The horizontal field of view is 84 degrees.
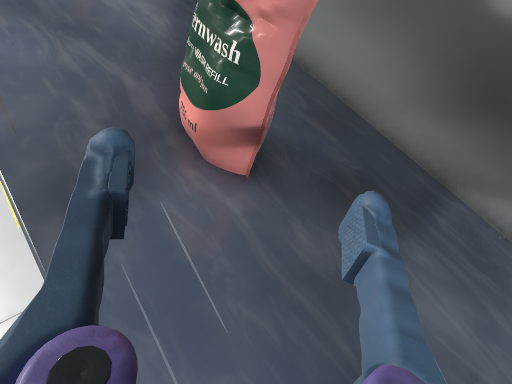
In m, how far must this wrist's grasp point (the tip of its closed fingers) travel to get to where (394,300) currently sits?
0.076

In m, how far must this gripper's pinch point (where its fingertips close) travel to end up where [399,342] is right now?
0.085

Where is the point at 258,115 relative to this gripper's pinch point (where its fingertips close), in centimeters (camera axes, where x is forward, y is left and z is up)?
(9.0, -0.6, 5.8)

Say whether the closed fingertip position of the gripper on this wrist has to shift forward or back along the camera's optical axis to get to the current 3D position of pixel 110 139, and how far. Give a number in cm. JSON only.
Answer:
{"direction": "back", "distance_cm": 2.8}

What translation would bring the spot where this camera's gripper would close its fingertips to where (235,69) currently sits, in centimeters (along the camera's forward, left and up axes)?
(6.5, 1.0, 8.3)

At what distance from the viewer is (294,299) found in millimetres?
215

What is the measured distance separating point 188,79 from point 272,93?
0.239 feet

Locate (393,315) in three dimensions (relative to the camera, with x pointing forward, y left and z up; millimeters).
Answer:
(82, -40, -36)

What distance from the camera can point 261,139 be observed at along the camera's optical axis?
255 mm

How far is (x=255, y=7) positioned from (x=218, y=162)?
0.130 m

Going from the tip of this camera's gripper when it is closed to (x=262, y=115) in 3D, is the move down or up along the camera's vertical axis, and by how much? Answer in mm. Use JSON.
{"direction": "up", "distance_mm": 58}

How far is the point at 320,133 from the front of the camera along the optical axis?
0.354 m

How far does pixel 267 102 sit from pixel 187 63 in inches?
2.87

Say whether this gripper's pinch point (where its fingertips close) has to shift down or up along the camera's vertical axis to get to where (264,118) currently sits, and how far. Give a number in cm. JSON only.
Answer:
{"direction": "up", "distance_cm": 5.6}

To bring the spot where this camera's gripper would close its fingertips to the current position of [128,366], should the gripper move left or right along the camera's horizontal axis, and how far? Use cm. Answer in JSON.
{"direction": "left", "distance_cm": 1.9}

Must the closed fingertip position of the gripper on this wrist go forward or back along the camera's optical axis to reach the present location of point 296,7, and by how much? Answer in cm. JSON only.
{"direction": "forward", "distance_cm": 3.0}

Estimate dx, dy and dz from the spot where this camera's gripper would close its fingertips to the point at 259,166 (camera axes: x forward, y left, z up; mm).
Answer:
(155, -8, 23)

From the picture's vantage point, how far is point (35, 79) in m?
0.281

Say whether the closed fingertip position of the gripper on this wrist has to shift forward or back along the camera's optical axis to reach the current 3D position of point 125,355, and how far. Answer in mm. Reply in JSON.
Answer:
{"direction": "back", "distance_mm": 84}

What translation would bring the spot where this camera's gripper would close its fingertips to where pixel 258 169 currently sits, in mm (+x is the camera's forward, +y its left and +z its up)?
(152, -6, 20)
